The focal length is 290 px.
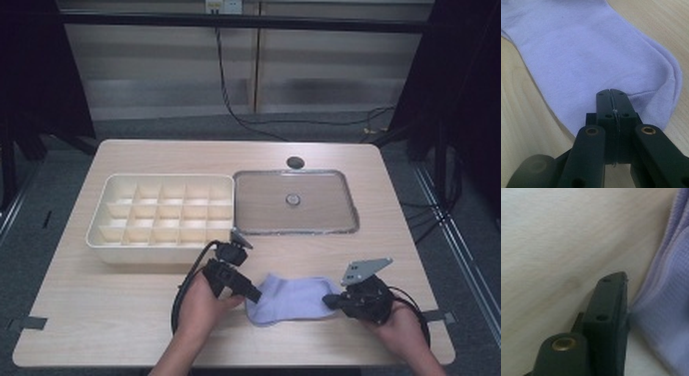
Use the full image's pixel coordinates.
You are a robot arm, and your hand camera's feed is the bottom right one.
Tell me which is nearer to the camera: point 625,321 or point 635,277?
point 625,321

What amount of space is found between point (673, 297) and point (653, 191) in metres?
0.05

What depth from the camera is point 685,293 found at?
94mm

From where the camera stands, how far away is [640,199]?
0.370 ft

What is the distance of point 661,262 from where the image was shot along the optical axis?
0.10m

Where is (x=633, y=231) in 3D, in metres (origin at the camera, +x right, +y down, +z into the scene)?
(0.015, -0.020, 0.112)

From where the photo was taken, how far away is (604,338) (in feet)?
0.23

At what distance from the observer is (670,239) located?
0.330 feet

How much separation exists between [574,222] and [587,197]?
1.0 centimetres

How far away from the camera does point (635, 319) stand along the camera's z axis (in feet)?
0.35

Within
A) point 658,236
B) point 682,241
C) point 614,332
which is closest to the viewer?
point 614,332

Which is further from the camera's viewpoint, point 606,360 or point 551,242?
point 551,242

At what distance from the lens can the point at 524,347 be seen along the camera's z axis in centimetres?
10.1

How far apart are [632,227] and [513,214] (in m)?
0.04

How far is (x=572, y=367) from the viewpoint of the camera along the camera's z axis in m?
0.06

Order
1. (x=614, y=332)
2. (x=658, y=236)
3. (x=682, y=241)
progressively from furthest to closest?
1. (x=658, y=236)
2. (x=682, y=241)
3. (x=614, y=332)

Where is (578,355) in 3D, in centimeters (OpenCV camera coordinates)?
(-0.3, 1.6, 6.5)

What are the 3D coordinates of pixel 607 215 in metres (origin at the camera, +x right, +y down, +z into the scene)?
(0.005, -0.025, 0.109)

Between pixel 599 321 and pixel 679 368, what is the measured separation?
0.200ft

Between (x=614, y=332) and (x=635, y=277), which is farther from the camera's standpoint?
(x=635, y=277)

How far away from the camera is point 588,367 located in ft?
0.21

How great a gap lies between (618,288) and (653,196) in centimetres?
5.0
